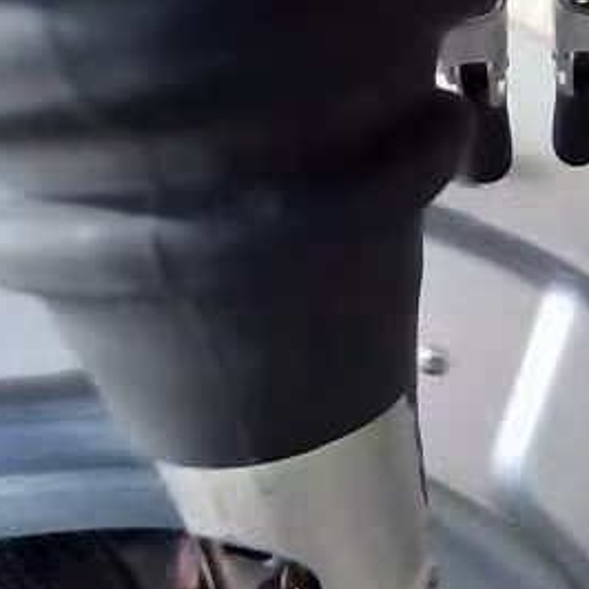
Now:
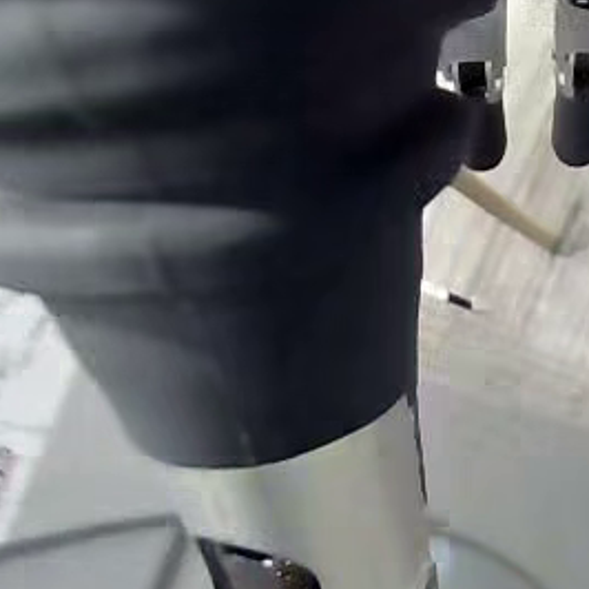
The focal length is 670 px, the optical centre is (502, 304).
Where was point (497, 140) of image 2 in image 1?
on the gripper
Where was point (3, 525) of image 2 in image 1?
out of view
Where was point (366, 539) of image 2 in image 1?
on the gripper
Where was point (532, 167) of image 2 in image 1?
out of view
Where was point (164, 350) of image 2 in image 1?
on the gripper
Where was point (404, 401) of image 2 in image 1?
on the gripper
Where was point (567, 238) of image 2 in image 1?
out of view
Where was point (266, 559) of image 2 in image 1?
on the gripper
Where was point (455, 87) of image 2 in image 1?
on the gripper
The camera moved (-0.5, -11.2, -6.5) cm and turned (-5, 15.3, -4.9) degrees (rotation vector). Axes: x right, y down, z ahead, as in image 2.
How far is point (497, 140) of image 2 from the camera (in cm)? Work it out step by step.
In image 1: it moves with the camera, so can't triangulate
Estimated depth: about 15.7 cm
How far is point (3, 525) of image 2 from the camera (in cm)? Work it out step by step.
In image 1: out of view, so can't triangulate
Estimated depth: about 17.2 cm
